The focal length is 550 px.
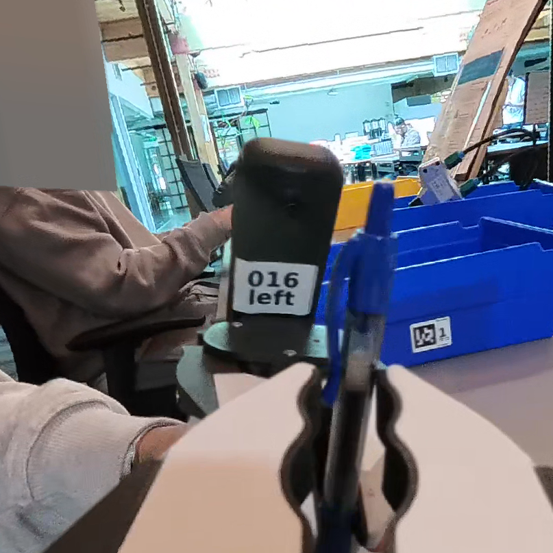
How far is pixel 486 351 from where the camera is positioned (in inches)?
21.19

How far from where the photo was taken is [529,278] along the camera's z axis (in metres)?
0.515

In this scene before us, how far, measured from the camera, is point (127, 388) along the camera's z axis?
1.073 m

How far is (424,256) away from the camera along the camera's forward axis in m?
0.716

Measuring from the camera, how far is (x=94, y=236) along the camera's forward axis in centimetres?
107.0

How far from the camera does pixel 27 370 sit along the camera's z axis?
45.33 inches

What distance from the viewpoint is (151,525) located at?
79 millimetres

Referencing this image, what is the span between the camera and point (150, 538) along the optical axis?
7.7cm

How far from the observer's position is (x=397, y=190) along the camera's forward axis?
5.138ft
